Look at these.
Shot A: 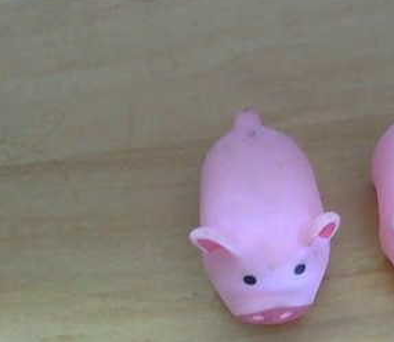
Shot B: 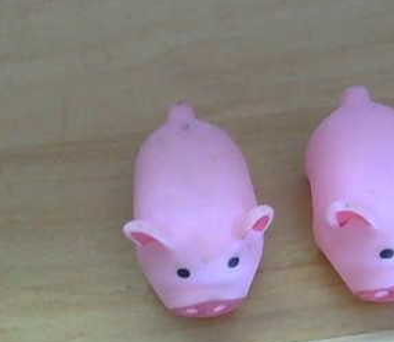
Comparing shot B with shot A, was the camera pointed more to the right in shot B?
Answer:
Yes
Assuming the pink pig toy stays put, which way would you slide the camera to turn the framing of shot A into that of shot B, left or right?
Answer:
Right
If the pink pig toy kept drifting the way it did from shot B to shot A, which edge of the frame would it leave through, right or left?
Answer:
Right
